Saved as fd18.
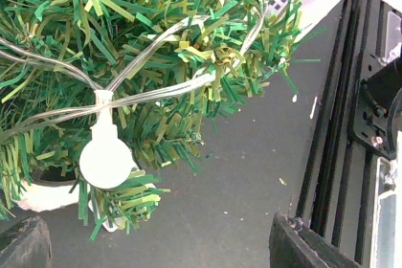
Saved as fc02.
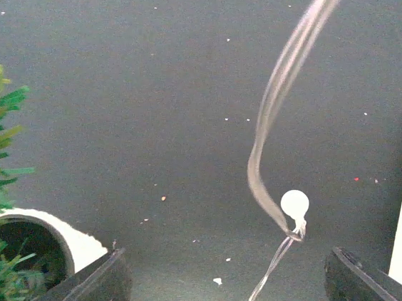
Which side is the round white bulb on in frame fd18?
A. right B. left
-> B
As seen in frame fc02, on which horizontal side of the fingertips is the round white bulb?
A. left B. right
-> B
